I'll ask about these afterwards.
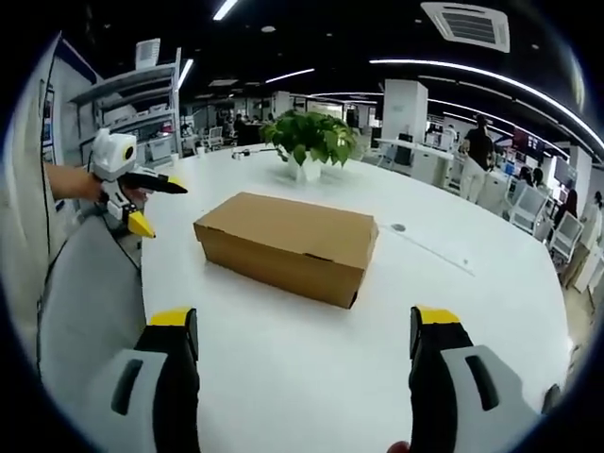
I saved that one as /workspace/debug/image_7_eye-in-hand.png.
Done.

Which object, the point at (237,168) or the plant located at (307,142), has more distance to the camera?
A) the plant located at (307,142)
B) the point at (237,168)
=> B) the point at (237,168)
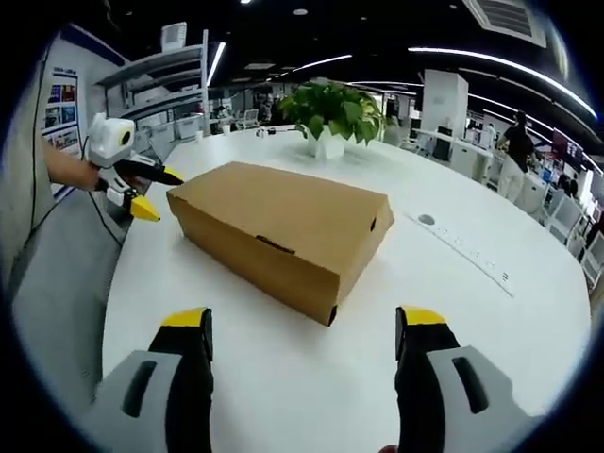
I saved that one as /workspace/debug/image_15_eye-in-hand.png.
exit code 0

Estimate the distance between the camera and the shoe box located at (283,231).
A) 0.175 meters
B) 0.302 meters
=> A) 0.175 meters
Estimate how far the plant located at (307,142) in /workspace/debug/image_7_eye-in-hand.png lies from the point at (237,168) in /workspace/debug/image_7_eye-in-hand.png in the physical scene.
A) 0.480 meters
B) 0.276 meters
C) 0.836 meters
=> A) 0.480 meters
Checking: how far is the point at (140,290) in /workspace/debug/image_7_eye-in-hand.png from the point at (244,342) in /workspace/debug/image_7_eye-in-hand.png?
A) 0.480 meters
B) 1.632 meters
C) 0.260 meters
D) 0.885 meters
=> C) 0.260 meters
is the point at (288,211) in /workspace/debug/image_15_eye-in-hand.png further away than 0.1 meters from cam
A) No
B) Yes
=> B) Yes
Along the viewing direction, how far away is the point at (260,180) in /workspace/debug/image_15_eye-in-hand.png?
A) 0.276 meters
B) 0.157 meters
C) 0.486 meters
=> A) 0.276 meters
